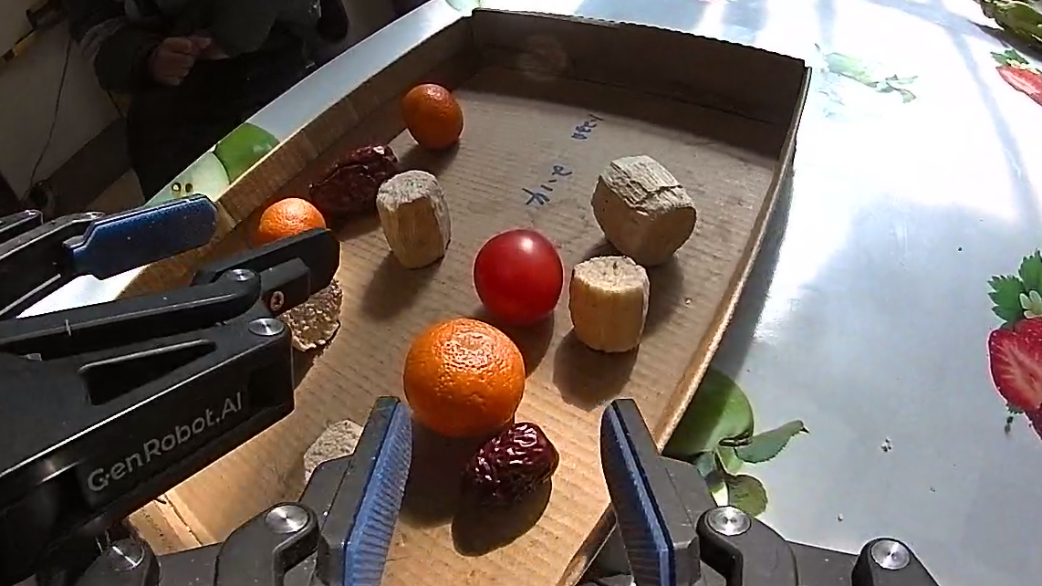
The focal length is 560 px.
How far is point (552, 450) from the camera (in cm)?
14.8
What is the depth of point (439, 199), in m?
0.210
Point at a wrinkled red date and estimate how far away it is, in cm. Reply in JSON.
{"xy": [512, 462], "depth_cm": 14.3}
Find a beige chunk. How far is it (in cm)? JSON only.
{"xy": [644, 210], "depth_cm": 17.8}
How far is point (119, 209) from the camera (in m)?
1.255
